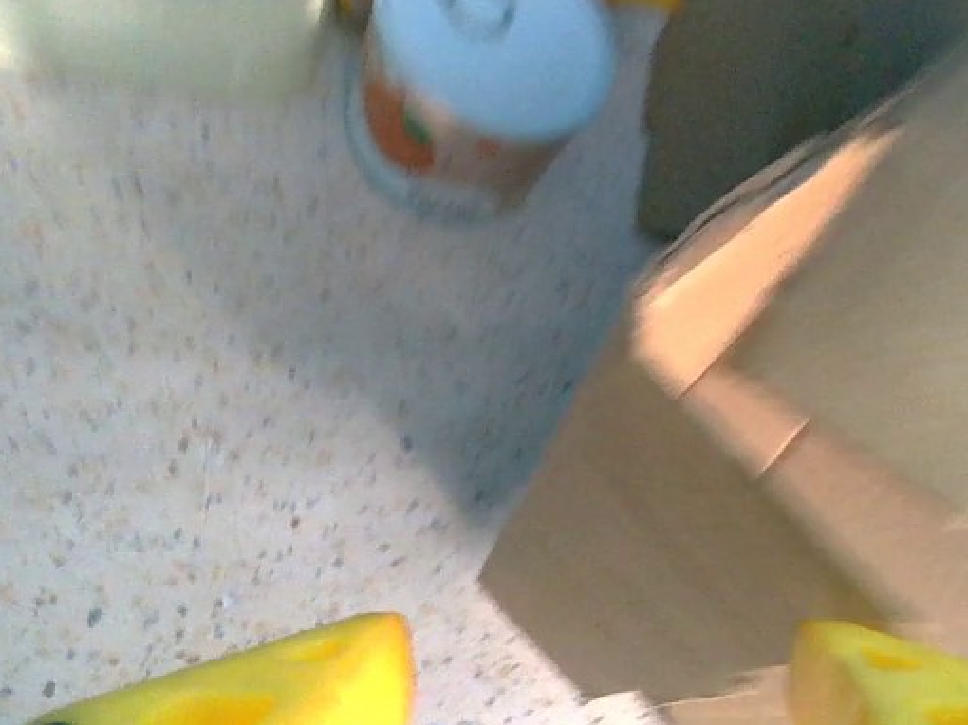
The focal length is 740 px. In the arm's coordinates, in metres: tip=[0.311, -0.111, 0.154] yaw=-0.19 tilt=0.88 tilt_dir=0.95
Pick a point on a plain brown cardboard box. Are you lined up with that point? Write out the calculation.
Plain brown cardboard box: at (893, 369)
Going straight down, the gripper lands at: (379, 632)
Error right in the picture ~ 0.033 m
Error up in the picture ~ 0.037 m
Picture right, in the arm's axes = (cos(yaw), sin(yaw)) = (cos(-0.19), sin(-0.19)) = (0.982, -0.189)
Picture up, in the arm's axes = (-sin(yaw), cos(yaw)) = (0.189, 0.982)
Move = error right * picture right + error up * picture up = 0.033 * (0.982, -0.189) + 0.037 * (0.189, 0.982) = (0.039, 0.030) m
New position = tip + move = (0.311, -0.111) + (0.039, 0.030) = (0.350, -0.081) m
Distance to move = sqrt(0.039**2 + 0.030**2) = 0.049 m
Lined up (within 0.02 m)? 0.049 >= 0.02, so no
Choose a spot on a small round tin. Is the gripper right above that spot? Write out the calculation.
Small round tin: at (479, 65)
Going straight down, the gripper lands at: (379, 632)
Error right in the picture ~ 0.003 m
Error up in the picture ~ 0.158 m
Picture right, in the arm's axes = (cos(yaw), sin(yaw)) = (cos(-0.19), sin(-0.19)) = (0.982, -0.189)
Picture up, in the arm's axes = (-sin(yaw), cos(yaw)) = (0.189, 0.982)
Move = error right * picture right + error up * picture up = 0.003 * (0.982, -0.189) + 0.158 * (0.189, 0.982) = (0.033, 0.155) m
New position = tip + move = (0.311, -0.111) + (0.033, 0.155) = (0.344, 0.044) m
Distance to move = sqrt(0.033**2 + 0.155**2) = 0.158 m
Lined up (within 0.02 m)? 0.158 >= 0.02, so no
